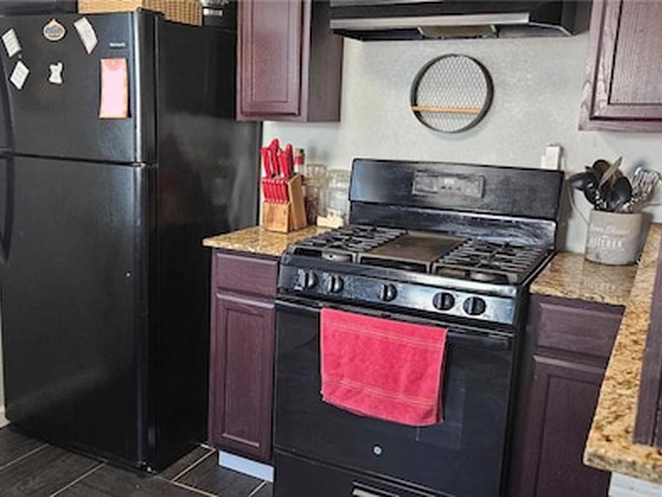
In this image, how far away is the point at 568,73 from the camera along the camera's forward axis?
2.44m

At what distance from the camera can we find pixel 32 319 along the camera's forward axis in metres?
2.71

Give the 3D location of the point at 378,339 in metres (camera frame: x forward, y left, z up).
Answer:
(2.08, -0.13, -0.26)

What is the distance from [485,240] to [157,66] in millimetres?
1281

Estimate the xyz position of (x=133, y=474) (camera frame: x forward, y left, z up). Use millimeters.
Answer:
(2626, 738, -845)

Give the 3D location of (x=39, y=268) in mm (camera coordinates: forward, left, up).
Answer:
(2636, 1105, -77)

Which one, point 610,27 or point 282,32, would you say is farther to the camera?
point 282,32

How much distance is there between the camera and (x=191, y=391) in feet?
9.04

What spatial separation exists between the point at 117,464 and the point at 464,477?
1.33m

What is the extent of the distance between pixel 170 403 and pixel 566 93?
1786mm

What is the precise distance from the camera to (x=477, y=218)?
8.45ft

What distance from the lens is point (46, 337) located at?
269cm

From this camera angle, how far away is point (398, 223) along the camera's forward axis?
8.86 feet

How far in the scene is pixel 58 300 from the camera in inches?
103

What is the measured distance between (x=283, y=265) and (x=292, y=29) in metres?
0.86

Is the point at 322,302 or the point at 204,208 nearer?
the point at 322,302

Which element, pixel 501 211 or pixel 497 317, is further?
pixel 501 211

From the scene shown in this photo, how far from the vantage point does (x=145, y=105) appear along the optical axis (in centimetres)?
235

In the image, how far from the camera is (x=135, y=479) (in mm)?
2594

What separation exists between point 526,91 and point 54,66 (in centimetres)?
165

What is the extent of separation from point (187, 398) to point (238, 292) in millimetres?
551
